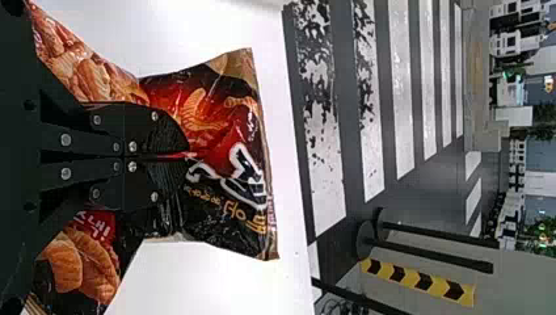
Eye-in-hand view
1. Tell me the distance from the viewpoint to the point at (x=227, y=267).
0.42 m.
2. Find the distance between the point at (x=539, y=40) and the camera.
6.85 m.
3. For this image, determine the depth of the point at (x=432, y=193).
3.90 m.
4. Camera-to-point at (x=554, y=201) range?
10.16 m.
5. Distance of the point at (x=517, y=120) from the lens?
8.36 m.
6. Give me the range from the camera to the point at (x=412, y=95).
3.22 m.
